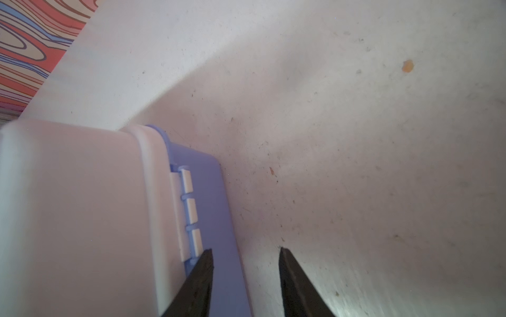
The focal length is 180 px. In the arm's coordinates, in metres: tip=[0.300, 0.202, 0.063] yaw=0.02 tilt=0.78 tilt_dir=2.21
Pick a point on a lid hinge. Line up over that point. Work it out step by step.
Lid hinge: at (188, 203)
Where the gripper would land: (275, 234)
Offset right in the image ≈ -0.032 m
Offset up in the image ≈ 0.027 m
Image right, in the arm's axes = (cos(yaw), sin(yaw)) = (cos(0.02), sin(0.02)) = (1.000, 0.020)
Image up, in the arm's axes = (-sin(yaw), cos(yaw)) = (-0.020, 1.000)
Move = offset right × image right + offset up × image up = -0.032 × (1.000, 0.020) + 0.027 × (-0.020, 1.000) = (-0.033, 0.026) m
Target = tip + move = (0.300, 0.202) + (-0.033, 0.026) = (0.267, 0.228) m
Distance to move = √((-0.033)² + 0.026²) = 0.042 m
Lined up before moving (within 0.02 m)? 0.042 ≥ 0.02, so no
